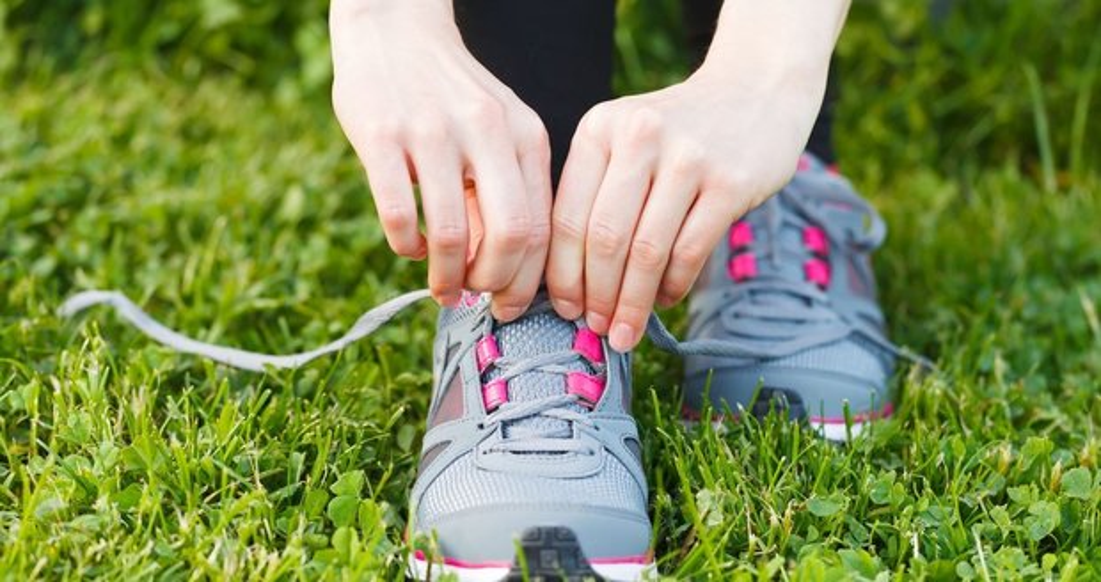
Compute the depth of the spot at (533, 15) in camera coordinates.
96.7 cm.
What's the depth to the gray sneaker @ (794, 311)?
I'd estimate 106.4 cm.
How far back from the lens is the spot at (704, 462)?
That's 92.9 cm.
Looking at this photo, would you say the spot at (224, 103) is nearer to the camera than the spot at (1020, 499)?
No.
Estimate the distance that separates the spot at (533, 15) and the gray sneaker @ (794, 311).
Straight line: 21.0 cm.
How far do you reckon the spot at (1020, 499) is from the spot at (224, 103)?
I'd say 69.0 cm.
